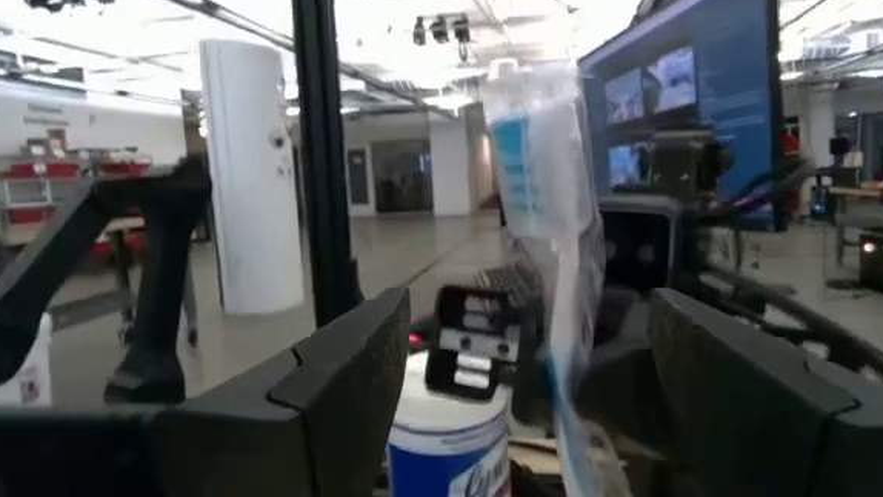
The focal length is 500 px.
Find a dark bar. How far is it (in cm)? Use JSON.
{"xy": [317, 57], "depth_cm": 50.6}
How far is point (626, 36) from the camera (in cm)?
109.1
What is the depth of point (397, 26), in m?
5.263
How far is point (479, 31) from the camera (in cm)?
530.2
